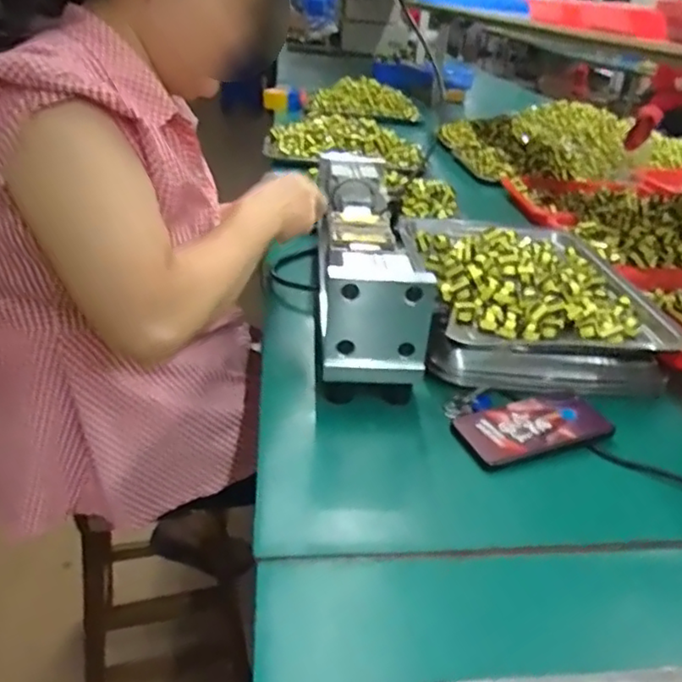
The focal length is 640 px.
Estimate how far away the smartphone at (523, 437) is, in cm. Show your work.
Edge pixels: (464, 446), (596, 411)
True size across the line of sight ≈ 13.3 cm
Size in pixels = √((596 − 464)² + (446 − 411)²) = 137 px
Depth = focal length × true size / size in pixels = 640 × 13.3 / 137 = 62.1 cm
